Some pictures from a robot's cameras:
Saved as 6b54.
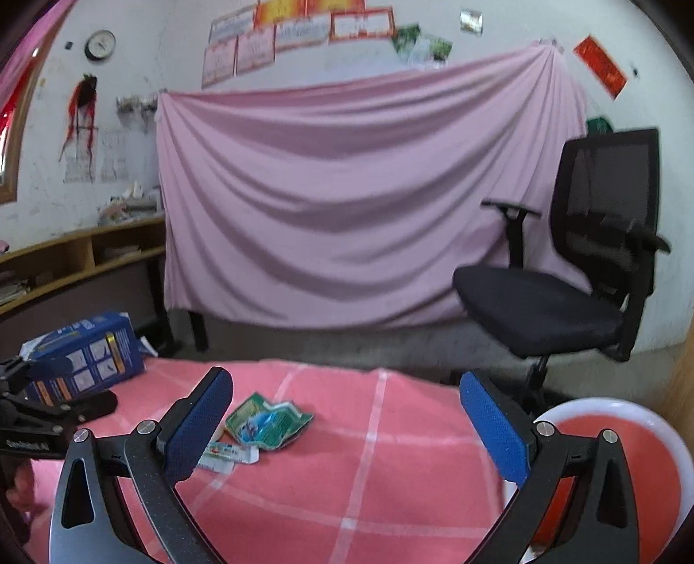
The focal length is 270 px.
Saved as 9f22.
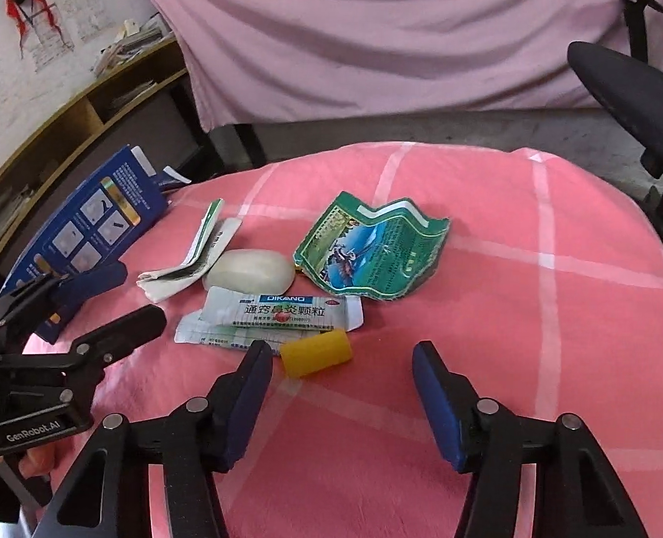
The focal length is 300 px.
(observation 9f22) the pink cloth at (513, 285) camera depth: 5.0 inches
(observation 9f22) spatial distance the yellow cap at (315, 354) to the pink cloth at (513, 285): 3.9 inches
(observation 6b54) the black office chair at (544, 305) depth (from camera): 17.8 inches
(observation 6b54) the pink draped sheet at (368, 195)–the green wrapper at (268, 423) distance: 32.7 inches
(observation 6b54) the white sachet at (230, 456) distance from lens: 7.0 inches
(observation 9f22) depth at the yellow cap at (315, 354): 4.8 inches
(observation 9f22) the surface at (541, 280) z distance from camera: 4.8 inches
